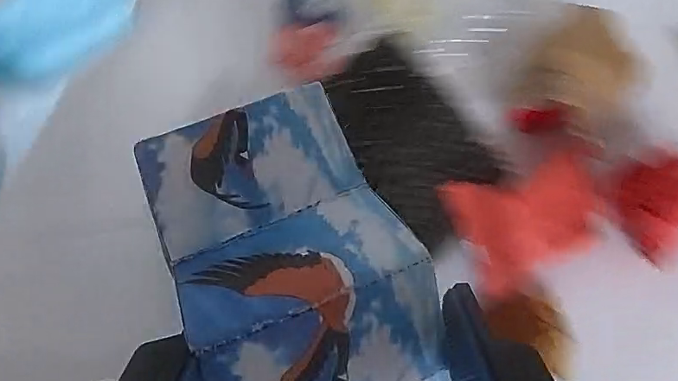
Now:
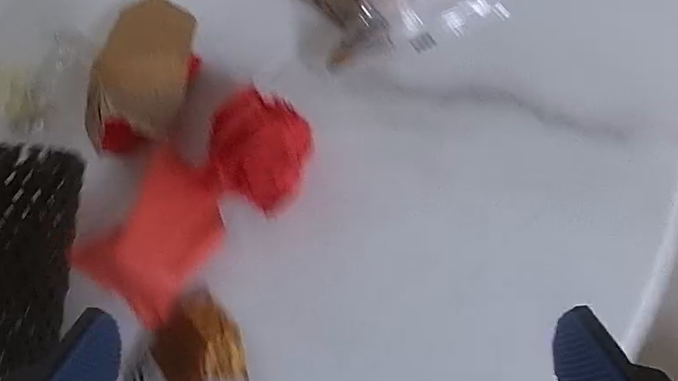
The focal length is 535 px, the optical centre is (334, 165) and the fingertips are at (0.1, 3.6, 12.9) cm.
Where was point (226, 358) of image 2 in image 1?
[557, 355]
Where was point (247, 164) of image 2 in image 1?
[662, 212]
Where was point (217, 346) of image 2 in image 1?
[557, 341]
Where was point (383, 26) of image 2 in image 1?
out of view
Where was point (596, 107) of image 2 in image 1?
out of view
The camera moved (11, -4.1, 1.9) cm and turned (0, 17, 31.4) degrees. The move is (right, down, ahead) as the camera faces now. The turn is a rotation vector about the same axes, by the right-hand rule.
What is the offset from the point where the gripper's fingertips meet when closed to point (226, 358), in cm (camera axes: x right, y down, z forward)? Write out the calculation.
Same point in image 1: (557, 355)
Lens distortion: too large to triangulate
Estimated depth ≈ 20.6 cm
Right of the camera ≈ -4.5 cm
Down from the camera ≈ 7.9 cm
Offset = (right, down, depth) - fingertips = (-4.5, 7.9, 20.6) - (0.1, 3.6, 12.9) = (-4.6, 4.3, 7.7) cm
Between the fingers? no
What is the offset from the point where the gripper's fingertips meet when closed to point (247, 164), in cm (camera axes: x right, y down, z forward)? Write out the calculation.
Same point in image 1: (662, 212)
Lens distortion: too large to triangulate
Estimated depth ≈ 21.2 cm
Right of the camera = (x - centre x) × depth / focal length = (247 - 334) × 21.2 / 535 = -3.4 cm
Down from the camera = (y - centre y) × depth / focal length = (164 - 165) × 21.2 / 535 = 0.0 cm
Offset = (right, down, depth) - fingertips = (-3.4, 0.0, 21.2) - (0.1, 3.6, 12.9) = (-3.5, -3.6, 8.3) cm
Between the fingers? no
